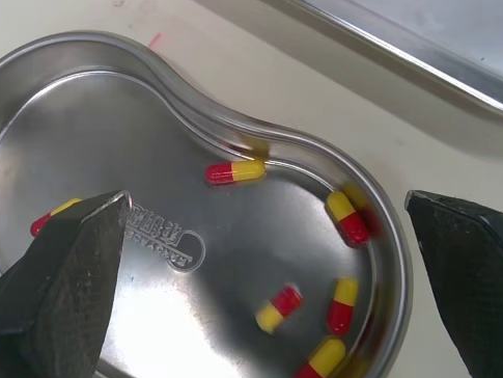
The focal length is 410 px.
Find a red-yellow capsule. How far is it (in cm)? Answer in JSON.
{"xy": [350, 221], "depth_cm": 14.3}
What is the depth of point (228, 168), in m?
0.156
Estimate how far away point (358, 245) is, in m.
0.144
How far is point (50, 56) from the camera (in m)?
0.178
